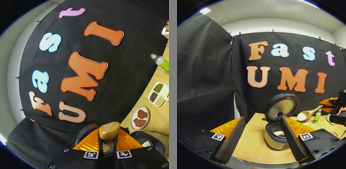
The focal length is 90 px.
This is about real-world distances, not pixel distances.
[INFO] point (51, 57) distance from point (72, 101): 509 millimeters
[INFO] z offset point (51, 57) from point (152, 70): 160 millimeters
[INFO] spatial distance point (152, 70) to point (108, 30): 529 millimeters
